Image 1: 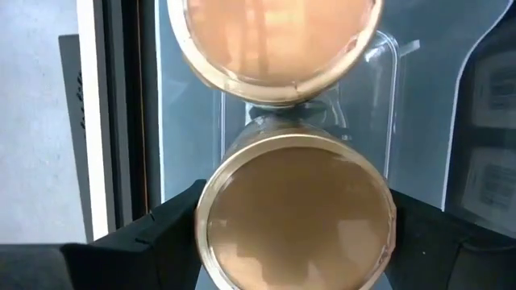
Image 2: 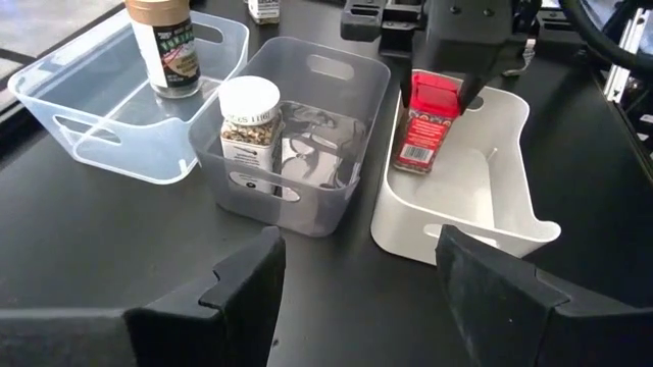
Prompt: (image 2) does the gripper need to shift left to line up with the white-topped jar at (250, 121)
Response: Yes.

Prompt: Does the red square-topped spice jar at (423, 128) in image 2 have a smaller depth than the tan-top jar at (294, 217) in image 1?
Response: No.

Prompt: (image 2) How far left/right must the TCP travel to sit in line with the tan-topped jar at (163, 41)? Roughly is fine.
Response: Left by 19 centimeters.

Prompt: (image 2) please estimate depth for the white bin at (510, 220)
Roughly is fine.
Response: 32 centimeters.

